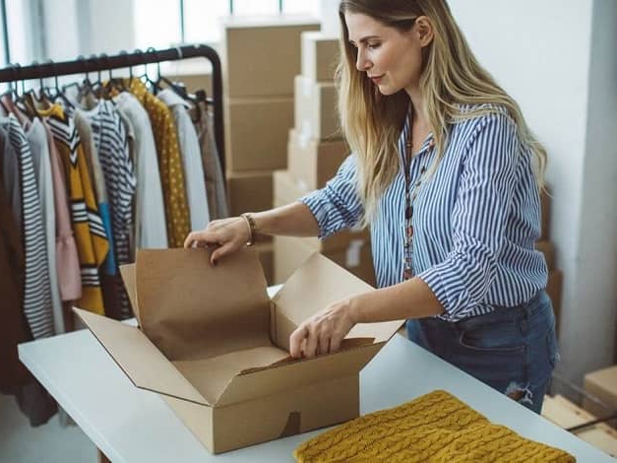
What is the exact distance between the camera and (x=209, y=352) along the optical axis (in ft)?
5.79

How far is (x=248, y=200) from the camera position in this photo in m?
3.61

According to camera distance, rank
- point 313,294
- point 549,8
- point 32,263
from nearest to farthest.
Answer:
1. point 313,294
2. point 32,263
3. point 549,8

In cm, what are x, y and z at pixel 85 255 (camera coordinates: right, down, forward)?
(-54, 6, 234)

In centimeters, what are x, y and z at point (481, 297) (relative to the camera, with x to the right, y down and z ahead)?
(29, 11, 162)

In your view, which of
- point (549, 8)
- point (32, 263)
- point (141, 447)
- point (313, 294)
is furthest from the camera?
point (549, 8)

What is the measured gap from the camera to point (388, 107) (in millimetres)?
1905

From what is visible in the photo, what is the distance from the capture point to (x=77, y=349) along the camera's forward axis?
1851 millimetres

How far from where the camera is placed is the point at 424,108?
173 centimetres

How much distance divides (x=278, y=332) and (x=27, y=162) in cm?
81

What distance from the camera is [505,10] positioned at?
10.3 ft

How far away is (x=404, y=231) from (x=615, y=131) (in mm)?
1475

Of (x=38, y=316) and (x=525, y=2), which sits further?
(x=525, y=2)

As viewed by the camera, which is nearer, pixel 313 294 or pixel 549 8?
pixel 313 294

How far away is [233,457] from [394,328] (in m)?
0.33

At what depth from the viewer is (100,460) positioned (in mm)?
1782

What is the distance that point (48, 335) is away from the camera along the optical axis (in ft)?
7.66

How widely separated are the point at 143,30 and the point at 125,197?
6.02ft

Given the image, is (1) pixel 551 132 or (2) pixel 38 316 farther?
(1) pixel 551 132

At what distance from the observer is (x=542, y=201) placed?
3121 millimetres

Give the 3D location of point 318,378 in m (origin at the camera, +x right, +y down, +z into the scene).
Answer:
(0.02, 0.23, 1.51)

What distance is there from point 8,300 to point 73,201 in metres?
0.28

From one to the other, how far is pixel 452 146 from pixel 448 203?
10 cm
